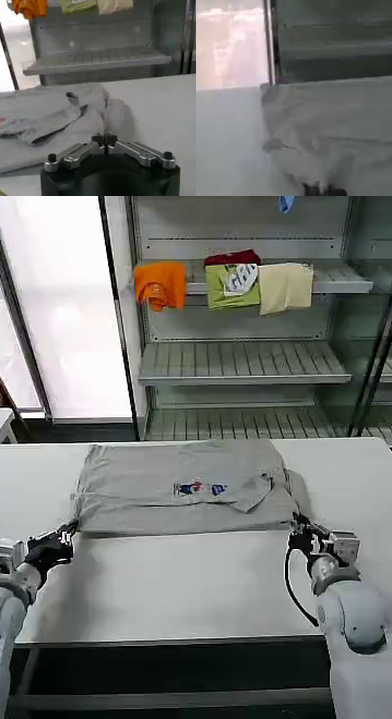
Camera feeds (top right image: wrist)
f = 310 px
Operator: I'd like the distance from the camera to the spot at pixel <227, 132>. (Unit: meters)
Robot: Around 0.38 meters.
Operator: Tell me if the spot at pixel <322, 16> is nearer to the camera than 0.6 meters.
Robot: No.
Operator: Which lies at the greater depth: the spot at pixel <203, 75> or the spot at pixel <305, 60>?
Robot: The spot at pixel <203, 75> is farther.
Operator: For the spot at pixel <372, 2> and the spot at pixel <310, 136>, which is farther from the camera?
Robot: The spot at pixel <372, 2> is more distant.
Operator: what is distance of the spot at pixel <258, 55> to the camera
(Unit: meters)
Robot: Maybe 1.64 meters.
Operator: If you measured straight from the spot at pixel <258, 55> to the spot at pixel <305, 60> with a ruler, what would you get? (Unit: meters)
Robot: 0.32 meters
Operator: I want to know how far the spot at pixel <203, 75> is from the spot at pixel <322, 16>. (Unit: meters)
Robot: About 0.70 meters.
